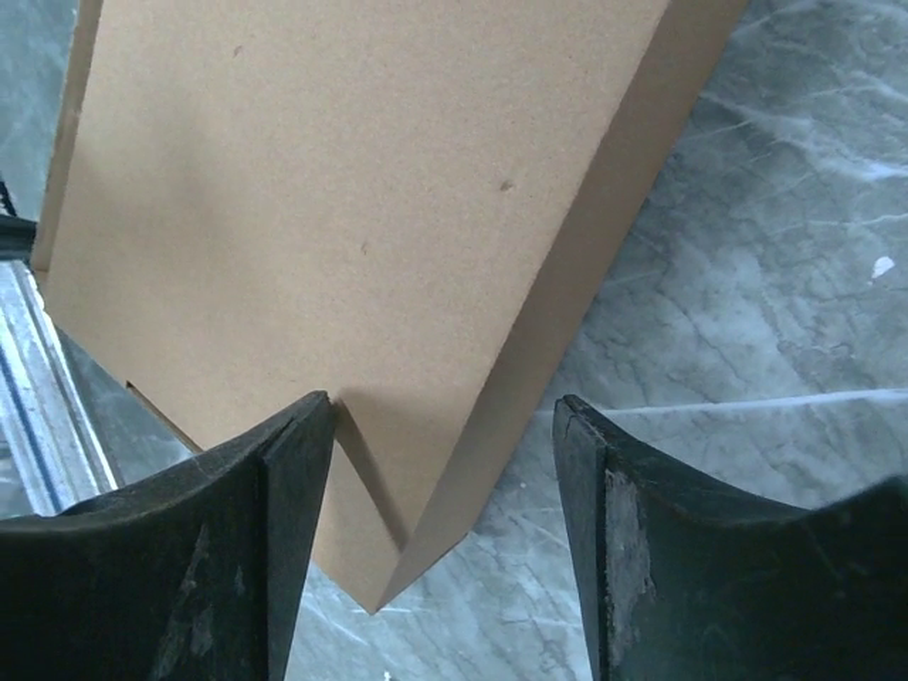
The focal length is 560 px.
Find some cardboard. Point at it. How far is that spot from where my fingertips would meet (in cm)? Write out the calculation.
Where the fingertips would meet: at (453, 399), depth ≈ 14.9 cm
Cardboard: at (366, 202), depth ≈ 14.0 cm
Ahead = object depth - fingertip depth = 14.0 - 14.9 = -0.9 cm
Right of the fingertips ≈ -2.1 cm
Down from the fingertips ≈ -5.0 cm
Distance = √(ahead² + right² + down²) = √((-0.9)² + (-2.1)² + (-5.0)²) = 5.5 cm
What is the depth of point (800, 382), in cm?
15.5
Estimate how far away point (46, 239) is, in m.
0.213
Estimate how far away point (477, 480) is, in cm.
17.2
